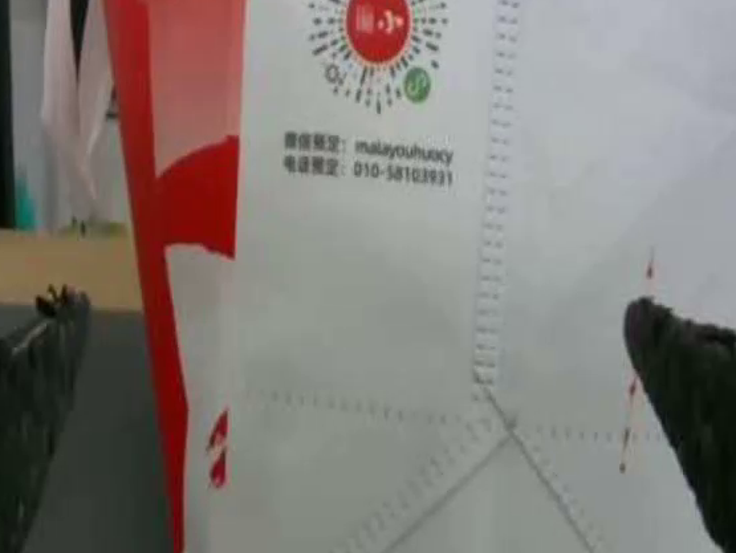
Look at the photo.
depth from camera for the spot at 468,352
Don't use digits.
two hundred twenty-two millimetres
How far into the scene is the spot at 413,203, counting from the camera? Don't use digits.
two hundred nineteen millimetres
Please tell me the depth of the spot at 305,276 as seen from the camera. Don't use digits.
two hundred twenty-one millimetres
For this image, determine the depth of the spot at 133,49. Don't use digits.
two hundred thirty-two millimetres
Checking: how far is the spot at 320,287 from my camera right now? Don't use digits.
two hundred twenty-one millimetres
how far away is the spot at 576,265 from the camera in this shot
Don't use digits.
two hundred twenty-two millimetres
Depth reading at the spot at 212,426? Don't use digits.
two hundred twenty-seven millimetres
